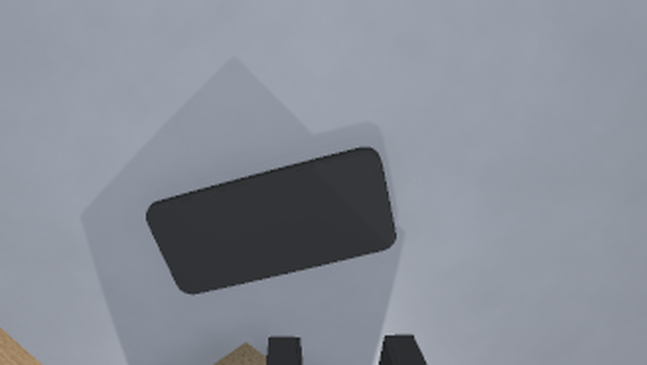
the depth at the phone at 275,221?
(A) 318 mm
(B) 226 mm

A

Which one is closer to the lens, the surface at 354,46 or the surface at 527,229, in this image?
(A) the surface at 354,46
(B) the surface at 527,229

A

In terms of distance to the camera, which is greater: the surface at 71,265 or the surface at 338,22?
(A) the surface at 71,265
(B) the surface at 338,22

A

Relative to the camera, is the surface at 150,188 nearer than the surface at 93,358?
(A) No
(B) Yes

B

